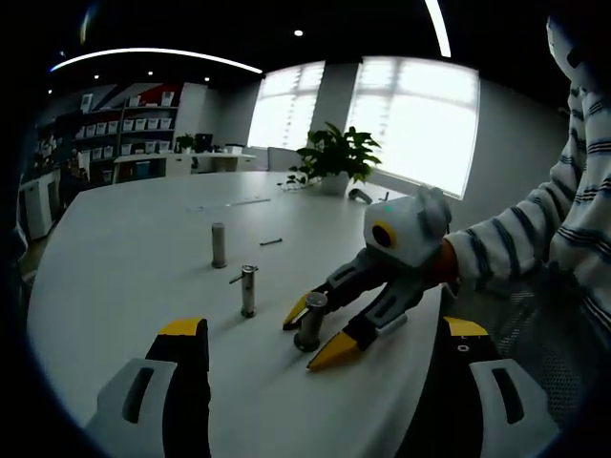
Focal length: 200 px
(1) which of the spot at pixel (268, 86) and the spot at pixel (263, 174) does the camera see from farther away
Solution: The spot at pixel (268, 86)
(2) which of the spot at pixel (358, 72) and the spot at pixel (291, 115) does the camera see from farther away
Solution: The spot at pixel (291, 115)
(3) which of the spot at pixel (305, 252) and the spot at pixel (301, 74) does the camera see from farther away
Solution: The spot at pixel (301, 74)
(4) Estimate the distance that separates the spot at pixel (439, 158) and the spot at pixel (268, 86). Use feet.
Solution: About 12.4 feet
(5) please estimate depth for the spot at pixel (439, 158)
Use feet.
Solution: About 6.6 feet
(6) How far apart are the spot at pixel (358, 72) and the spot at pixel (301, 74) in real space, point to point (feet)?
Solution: About 4.3 feet
